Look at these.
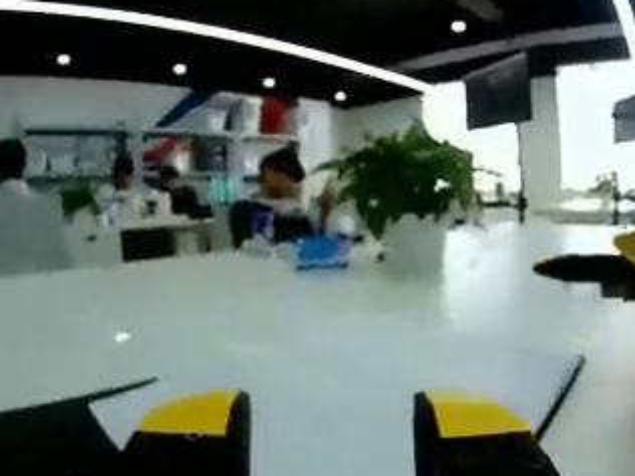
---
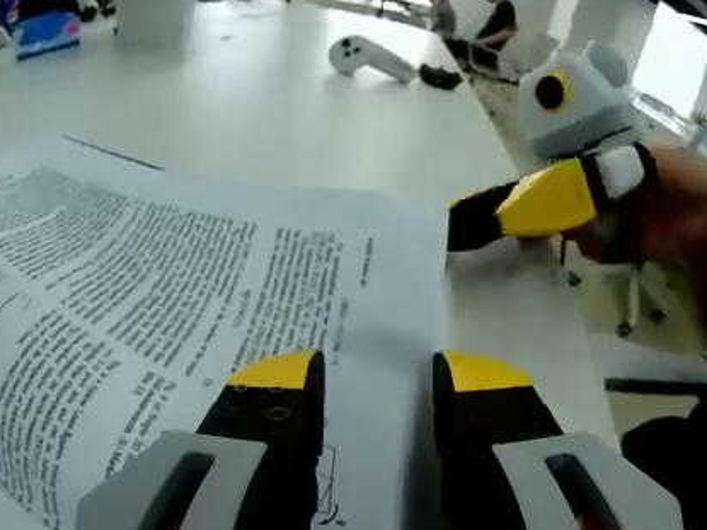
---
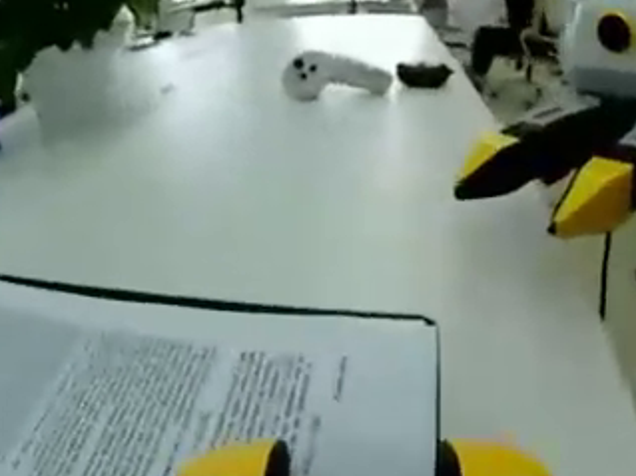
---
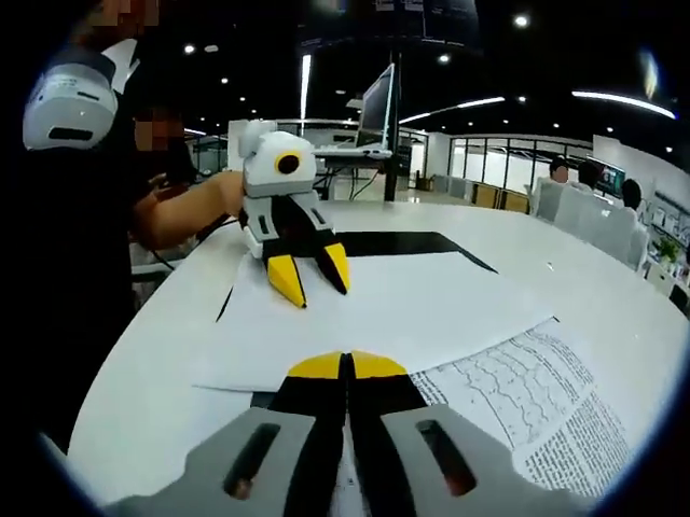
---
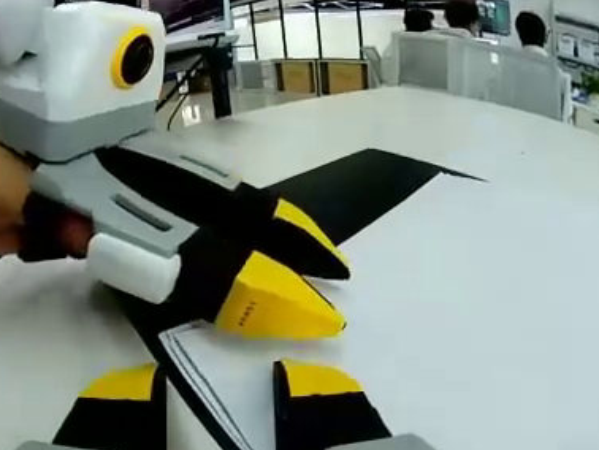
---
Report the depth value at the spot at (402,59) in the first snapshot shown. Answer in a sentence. It's 561 centimetres away.
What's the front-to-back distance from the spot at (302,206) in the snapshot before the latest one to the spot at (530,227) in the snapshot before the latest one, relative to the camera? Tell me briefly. About 33 centimetres.
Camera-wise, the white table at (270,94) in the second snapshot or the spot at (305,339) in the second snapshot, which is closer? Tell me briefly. Closer: the spot at (305,339) in the second snapshot
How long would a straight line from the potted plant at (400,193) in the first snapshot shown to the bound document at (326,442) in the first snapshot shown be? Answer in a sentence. It comes to 64 centimetres.
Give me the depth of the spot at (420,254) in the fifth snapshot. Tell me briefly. Depth: 20 centimetres.
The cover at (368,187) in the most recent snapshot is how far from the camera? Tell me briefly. Estimated at 29 centimetres.
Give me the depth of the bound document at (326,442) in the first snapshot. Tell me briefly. Roughly 28 centimetres from the viewpoint.
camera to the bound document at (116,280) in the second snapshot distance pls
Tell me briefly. Around 13 centimetres.
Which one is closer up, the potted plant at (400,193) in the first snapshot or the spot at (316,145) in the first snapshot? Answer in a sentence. That would be the potted plant at (400,193) in the first snapshot.
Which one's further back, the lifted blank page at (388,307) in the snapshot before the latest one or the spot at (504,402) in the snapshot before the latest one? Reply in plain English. Probably the lifted blank page at (388,307) in the snapshot before the latest one.
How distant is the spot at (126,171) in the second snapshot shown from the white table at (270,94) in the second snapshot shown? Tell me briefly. Around 21 centimetres, point to point.
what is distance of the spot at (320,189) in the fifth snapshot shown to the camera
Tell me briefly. Roughly 29 centimetres from the viewpoint.
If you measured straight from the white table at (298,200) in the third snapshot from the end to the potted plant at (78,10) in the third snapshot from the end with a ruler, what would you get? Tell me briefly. Close to 41 centimetres.
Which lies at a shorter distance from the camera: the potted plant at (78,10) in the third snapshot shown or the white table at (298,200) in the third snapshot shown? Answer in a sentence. Pretty sure it's the white table.
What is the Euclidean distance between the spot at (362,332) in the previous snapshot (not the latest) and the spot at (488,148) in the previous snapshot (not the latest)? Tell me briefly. 662 centimetres
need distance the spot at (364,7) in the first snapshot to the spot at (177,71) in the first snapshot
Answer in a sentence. I'd say 280 centimetres.
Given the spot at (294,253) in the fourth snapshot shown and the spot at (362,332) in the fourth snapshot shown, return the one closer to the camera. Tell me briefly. Closer: the spot at (362,332) in the fourth snapshot shown
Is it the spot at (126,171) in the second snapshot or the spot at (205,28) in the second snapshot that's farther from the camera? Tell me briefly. Looks like the spot at (205,28) in the second snapshot.
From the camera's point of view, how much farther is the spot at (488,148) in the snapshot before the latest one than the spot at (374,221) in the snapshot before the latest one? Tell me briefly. 423 centimetres.
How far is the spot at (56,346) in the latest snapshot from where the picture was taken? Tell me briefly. Depth: 12 centimetres.
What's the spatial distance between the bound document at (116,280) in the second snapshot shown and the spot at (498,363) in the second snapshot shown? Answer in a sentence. I'd say 15 centimetres.
